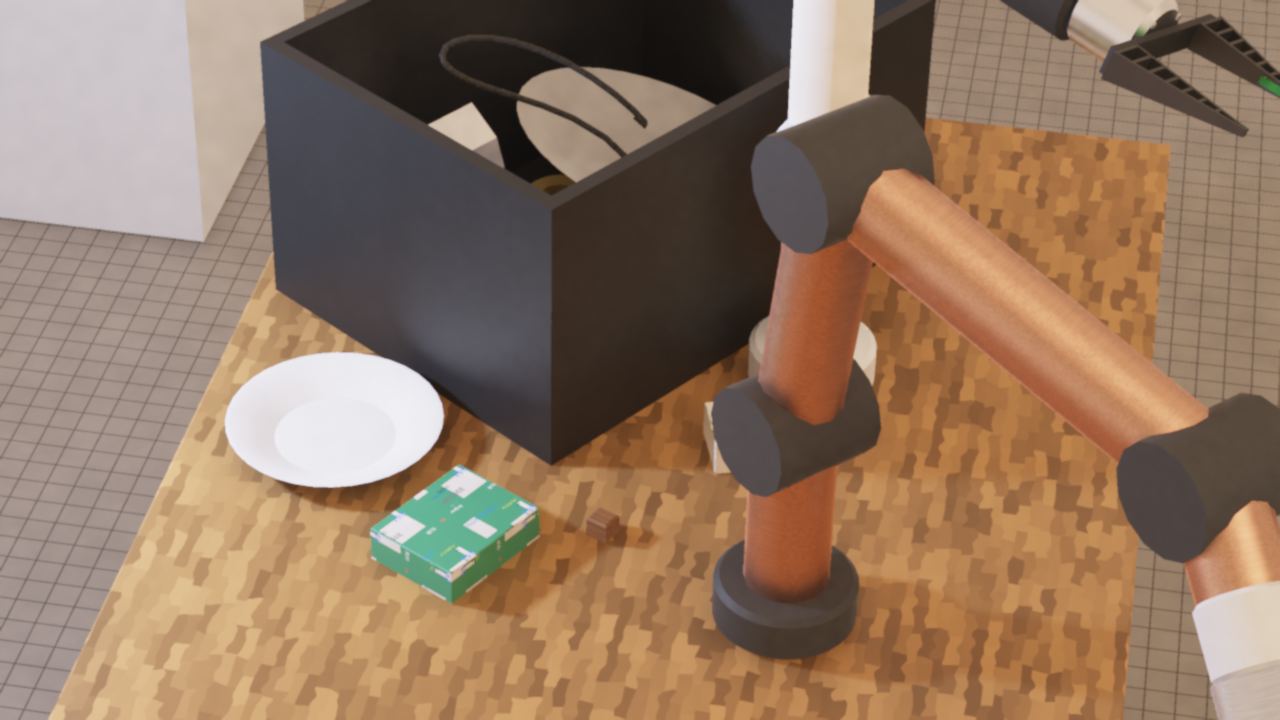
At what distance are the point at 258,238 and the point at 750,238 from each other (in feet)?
4.886

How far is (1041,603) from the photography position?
2120mm

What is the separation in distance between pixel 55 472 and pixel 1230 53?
64.83 inches

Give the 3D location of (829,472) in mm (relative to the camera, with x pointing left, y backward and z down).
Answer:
(-122, -2010, 72)

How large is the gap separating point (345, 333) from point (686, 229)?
29.2cm

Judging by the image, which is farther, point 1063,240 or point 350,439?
point 1063,240

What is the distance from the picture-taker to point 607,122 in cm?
245.7

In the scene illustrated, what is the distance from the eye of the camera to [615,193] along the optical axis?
2140 millimetres

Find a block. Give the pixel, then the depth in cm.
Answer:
[602, 525], 215.3 cm

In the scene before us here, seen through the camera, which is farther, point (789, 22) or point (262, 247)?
point (262, 247)

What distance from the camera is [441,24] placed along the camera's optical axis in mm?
2380

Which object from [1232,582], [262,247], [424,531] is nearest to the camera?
[1232,582]

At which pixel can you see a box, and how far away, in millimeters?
[455,533], 2124 millimeters

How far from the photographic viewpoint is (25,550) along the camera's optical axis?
3.225m

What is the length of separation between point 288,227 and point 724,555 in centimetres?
46.1

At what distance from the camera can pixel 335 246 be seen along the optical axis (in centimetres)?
230.6

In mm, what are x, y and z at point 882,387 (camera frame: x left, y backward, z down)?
(-179, -2308, 20)

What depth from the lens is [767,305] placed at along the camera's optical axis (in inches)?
92.27

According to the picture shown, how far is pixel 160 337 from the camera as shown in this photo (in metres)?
3.520
